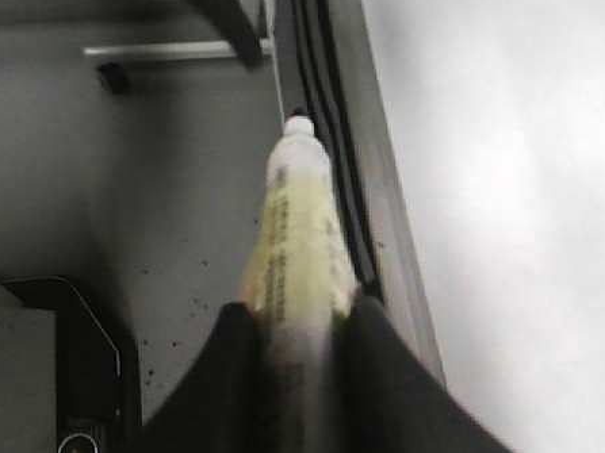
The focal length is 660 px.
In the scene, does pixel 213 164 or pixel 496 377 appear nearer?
pixel 496 377

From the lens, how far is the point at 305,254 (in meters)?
0.125

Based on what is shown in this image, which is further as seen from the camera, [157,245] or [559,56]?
[157,245]

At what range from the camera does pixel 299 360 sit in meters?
0.104

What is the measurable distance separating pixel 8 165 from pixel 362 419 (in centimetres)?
121.3

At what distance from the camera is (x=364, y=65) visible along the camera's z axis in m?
0.331

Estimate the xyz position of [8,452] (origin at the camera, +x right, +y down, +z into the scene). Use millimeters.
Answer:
(-313, 239, 733)

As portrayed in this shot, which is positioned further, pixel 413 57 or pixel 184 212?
pixel 184 212

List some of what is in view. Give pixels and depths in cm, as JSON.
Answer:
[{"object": "marker", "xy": [297, 230], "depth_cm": 13.0}]

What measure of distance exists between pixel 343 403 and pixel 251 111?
118.5 cm

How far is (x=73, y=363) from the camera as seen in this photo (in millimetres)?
922

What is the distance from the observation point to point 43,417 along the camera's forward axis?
2.723ft

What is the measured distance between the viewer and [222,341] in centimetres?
9.9

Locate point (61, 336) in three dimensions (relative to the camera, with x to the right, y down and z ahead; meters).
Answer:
(-0.327, 0.148, 0.919)

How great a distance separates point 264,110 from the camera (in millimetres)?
1256

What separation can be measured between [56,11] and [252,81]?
1.306ft

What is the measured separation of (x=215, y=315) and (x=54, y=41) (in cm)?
62.2

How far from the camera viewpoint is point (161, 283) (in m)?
1.132
